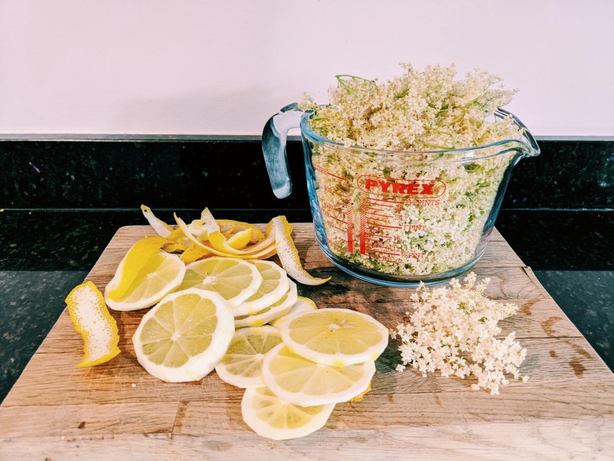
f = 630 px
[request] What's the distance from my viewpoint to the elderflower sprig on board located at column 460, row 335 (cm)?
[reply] About 41.8cm from the camera.
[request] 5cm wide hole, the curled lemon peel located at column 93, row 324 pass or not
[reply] yes
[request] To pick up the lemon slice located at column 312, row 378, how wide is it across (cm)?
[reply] Around 5.9cm across.
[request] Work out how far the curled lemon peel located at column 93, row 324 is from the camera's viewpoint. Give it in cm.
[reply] Around 43.6cm.
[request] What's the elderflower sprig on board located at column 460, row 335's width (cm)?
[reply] roughly 9.1cm
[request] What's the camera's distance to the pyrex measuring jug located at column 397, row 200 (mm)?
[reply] It's about 434mm away.
